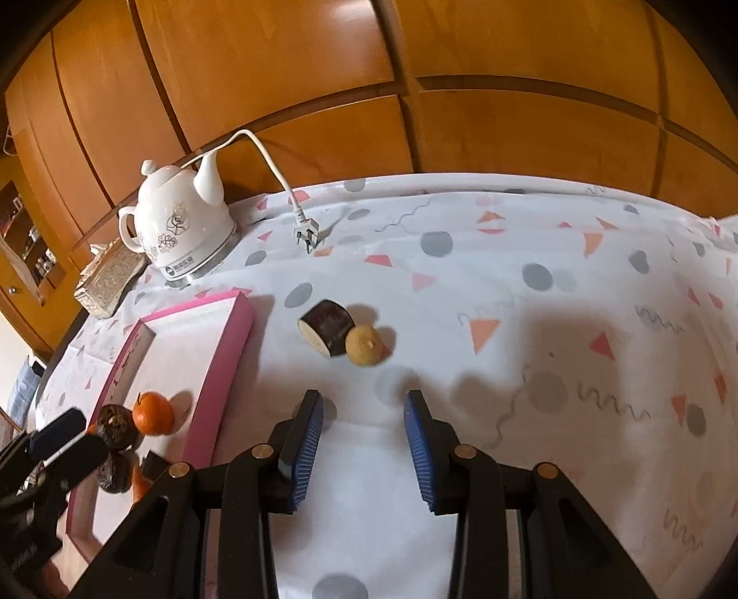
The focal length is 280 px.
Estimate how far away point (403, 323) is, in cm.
22.1
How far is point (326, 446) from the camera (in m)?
0.165
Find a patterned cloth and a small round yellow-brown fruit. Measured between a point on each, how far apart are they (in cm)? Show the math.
Patterned cloth: at (565, 321), depth ≈ 18.6 cm
Small round yellow-brown fruit: at (365, 348), depth ≈ 18.8 cm
Gap in the image plane ≈ 16.2 cm
Depth gap = 18.8 - 18.6 = 0.2 cm
Distance = √(gap in the image plane² + depth gap²) = √(16.2² + 0.2²) = 16.2 cm
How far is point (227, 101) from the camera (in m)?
0.295
